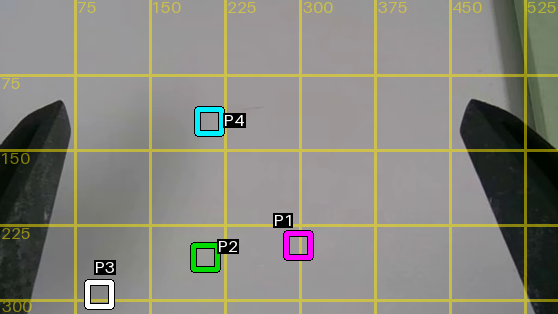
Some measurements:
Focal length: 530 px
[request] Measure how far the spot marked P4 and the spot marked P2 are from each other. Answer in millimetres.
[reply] The distance is about 67 millimeters.
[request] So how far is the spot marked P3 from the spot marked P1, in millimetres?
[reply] Straight line: 96 millimeters.
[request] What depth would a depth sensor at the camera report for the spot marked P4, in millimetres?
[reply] 265 millimeters from the camera.
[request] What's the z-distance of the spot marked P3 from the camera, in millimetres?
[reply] About 236 millimeters.
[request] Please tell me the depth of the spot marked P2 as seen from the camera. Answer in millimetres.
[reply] Its depth is about 249 millimeters.
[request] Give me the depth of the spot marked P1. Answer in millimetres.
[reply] Roughly 259 millimeters.
